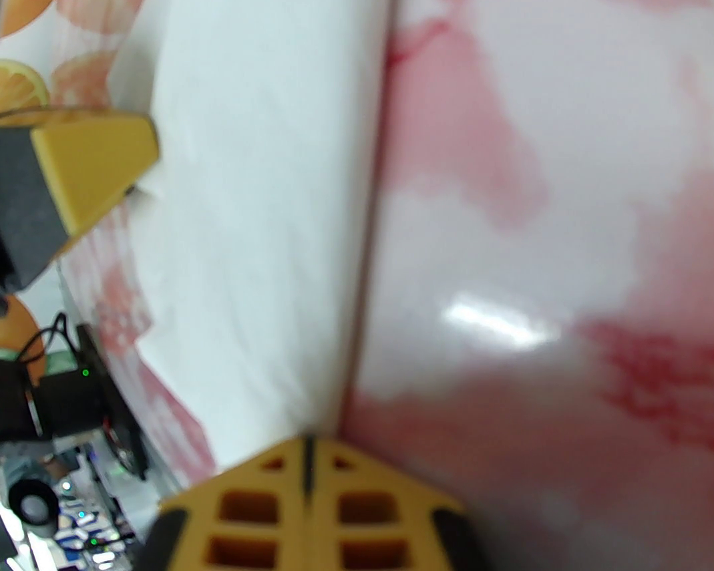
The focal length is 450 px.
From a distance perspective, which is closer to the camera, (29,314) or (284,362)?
(284,362)

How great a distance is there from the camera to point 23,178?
102mm

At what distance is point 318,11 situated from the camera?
0.209 ft

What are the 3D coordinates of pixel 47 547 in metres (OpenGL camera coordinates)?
(-2.802, -2.626, -2.778)

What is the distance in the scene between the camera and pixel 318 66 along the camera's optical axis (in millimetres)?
67

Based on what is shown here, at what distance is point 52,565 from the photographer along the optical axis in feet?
8.516

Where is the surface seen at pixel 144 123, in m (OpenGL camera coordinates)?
(-0.065, 0.049, -0.119)

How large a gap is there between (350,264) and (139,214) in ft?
0.375

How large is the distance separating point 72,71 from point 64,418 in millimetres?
295

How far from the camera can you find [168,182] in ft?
0.388

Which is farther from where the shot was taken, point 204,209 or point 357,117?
point 204,209

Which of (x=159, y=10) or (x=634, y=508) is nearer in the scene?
(x=634, y=508)

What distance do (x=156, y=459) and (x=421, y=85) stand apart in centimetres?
30.3

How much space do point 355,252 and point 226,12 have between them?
6.1 centimetres

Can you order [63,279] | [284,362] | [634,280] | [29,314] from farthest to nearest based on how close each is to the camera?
[29,314]
[63,279]
[284,362]
[634,280]

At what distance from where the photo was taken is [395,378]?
0.076 m

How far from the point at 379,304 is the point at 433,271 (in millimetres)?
14

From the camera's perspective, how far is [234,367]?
103 millimetres

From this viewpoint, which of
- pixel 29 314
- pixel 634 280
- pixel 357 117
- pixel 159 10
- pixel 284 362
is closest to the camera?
pixel 634 280

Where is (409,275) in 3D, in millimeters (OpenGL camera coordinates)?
(8, 2, -70)

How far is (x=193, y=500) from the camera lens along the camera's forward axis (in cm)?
6.4

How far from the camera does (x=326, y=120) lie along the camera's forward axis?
68 millimetres
